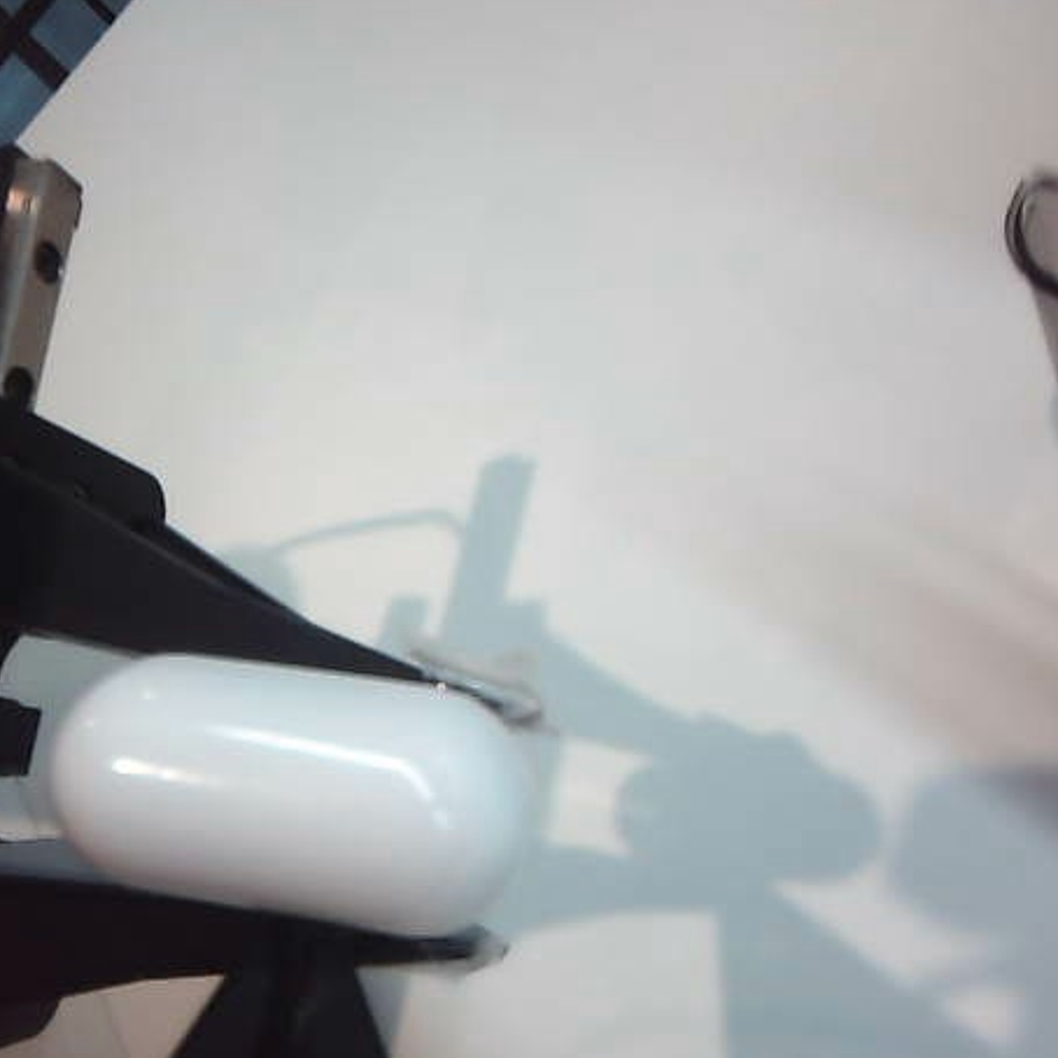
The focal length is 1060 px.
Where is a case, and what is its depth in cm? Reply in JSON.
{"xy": [285, 795], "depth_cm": 9.1}
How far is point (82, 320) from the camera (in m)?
0.518
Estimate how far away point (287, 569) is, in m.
0.356
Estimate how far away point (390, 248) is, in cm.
40.4
